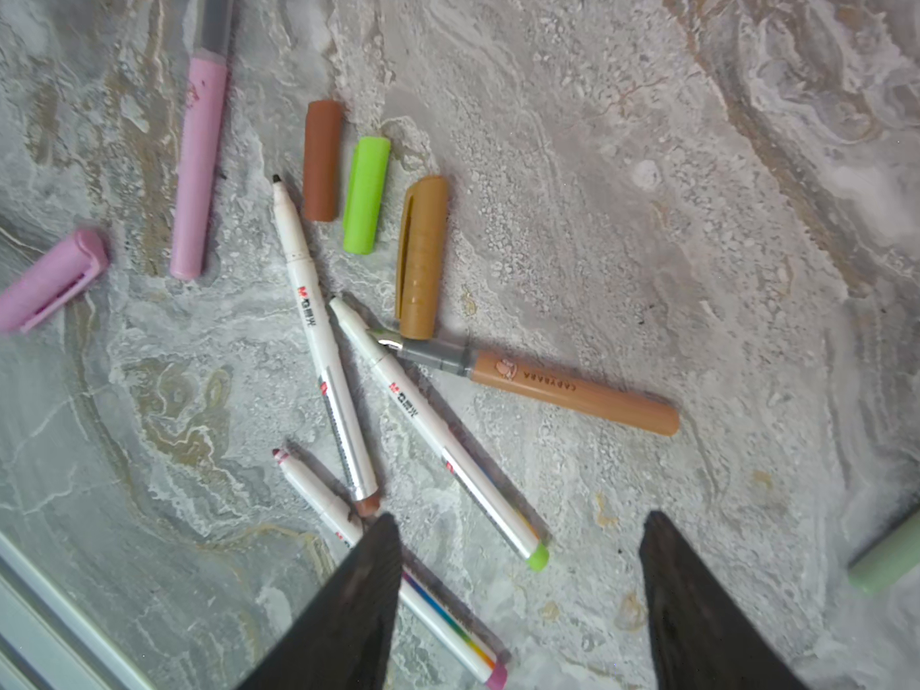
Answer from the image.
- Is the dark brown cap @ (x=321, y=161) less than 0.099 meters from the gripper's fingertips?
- No.
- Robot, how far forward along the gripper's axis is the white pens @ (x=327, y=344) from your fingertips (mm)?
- Around 85 millimeters.
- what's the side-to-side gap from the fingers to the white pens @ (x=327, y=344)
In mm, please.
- Left 76 millimeters.
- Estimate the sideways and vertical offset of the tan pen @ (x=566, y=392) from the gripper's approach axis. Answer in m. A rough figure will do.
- Right 0.02 meters; down 0.02 meters.
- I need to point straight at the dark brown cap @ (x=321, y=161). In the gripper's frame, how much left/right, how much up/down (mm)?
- Left 75 millimeters; up 52 millimeters.
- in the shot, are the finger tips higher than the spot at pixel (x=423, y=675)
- Yes.
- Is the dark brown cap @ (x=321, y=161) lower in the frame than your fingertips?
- No.
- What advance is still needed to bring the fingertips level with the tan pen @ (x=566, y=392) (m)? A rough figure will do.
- Around 0.07 meters.
